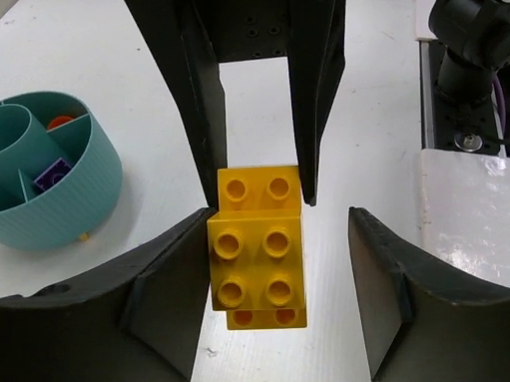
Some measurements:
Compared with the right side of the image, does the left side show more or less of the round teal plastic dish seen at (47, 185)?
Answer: More
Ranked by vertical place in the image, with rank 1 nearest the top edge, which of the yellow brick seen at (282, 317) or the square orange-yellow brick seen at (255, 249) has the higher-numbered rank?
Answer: The yellow brick
